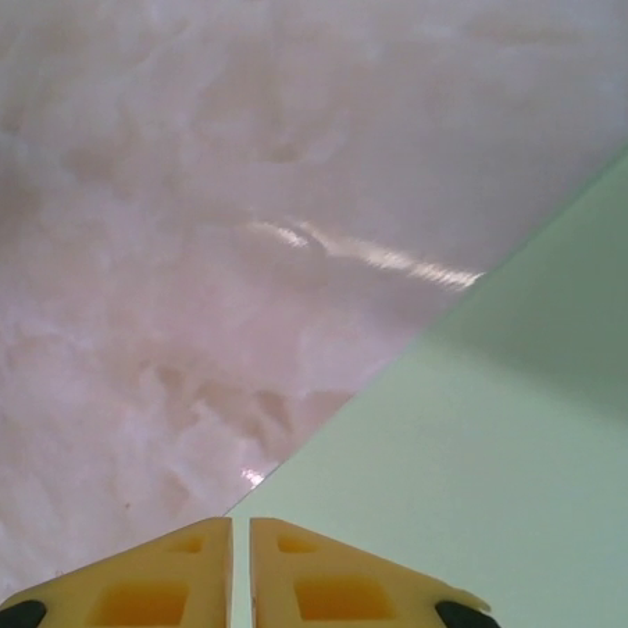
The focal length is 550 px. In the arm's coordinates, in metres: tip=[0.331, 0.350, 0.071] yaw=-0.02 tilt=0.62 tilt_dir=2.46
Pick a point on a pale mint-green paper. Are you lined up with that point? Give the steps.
Pale mint-green paper: at (509, 463)
Spot straight below the gripper: (355, 450)
Gap right in the image ≈ 0.038 m
Gap up in the image ≈ 0.002 m
Image right, in the arm's axes = (cos(yaw), sin(yaw)) = (cos(-0.02), sin(-0.02)) = (1.000, -0.020)
Image up, in the arm's axes = (-sin(yaw), cos(yaw)) = (0.020, 1.000)
Move = gap right × image right + gap up × image up = 0.038 × (1.000, -0.020) + 0.002 × (0.020, 1.000) = (0.038, 0.001) m
Goal = tip + move = (0.331, 0.350) + (0.038, 0.001) = (0.369, 0.351) m
Length of the move = √(0.038² + 0.001²) = 0.038 m
Lined up (within 0.02 m)? 0.038 ≥ 0.02, so no
